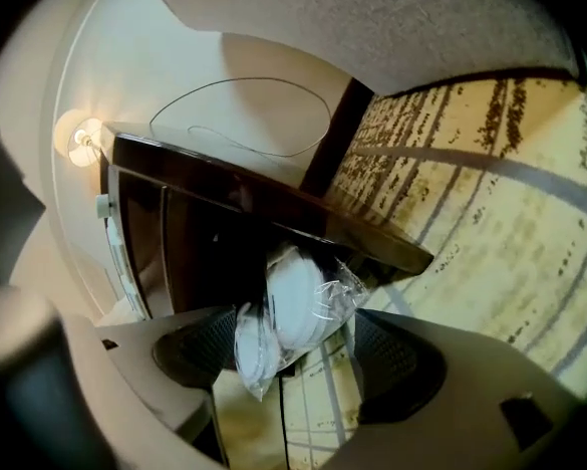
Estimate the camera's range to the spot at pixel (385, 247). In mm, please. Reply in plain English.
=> The camera sees the spot at pixel (385, 247) at a depth of 139 mm.
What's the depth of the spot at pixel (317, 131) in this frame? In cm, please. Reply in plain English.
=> The spot at pixel (317, 131) has a depth from the camera of 51.8 cm.
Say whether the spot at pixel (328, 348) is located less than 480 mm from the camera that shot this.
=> yes
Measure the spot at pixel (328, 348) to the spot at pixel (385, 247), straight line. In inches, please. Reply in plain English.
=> As the crow flies, the spot at pixel (328, 348) to the spot at pixel (385, 247) is 10.5 in.
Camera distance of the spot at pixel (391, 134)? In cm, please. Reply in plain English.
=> From the viewpoint of this photo, the spot at pixel (391, 134) is 30.0 cm away.
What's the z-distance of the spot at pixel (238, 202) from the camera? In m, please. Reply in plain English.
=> The spot at pixel (238, 202) lies at roughly 0.108 m from the camera.
